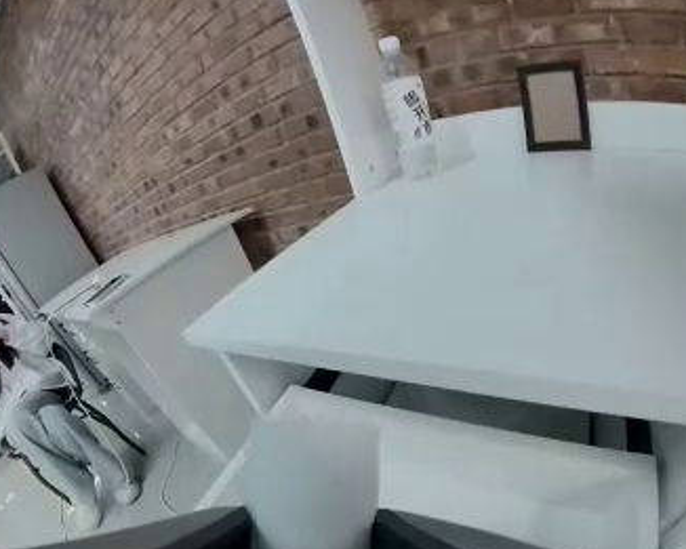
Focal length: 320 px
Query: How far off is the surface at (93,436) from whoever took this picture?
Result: 85.2 cm.
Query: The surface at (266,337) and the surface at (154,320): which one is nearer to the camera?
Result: The surface at (266,337).
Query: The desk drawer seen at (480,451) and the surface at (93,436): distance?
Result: 128.3 cm.
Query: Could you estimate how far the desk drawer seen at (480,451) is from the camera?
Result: 21.2 cm.
